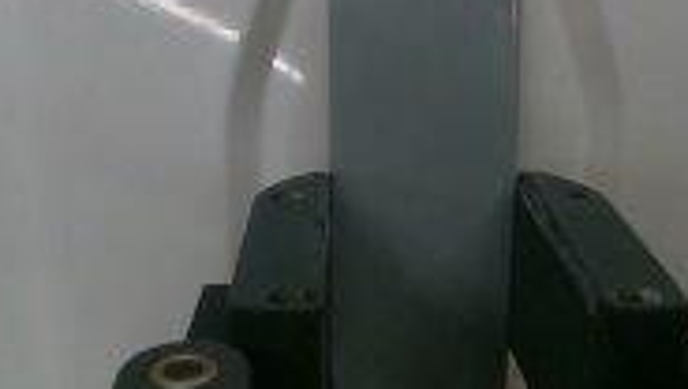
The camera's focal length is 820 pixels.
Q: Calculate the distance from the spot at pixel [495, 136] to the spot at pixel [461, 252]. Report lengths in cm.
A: 1.7 centimetres
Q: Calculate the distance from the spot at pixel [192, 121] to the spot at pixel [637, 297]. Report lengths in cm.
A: 7.3 centimetres
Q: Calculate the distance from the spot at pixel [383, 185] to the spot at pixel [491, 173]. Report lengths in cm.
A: 1.5 centimetres
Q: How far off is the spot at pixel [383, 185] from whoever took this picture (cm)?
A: 11.5 centimetres
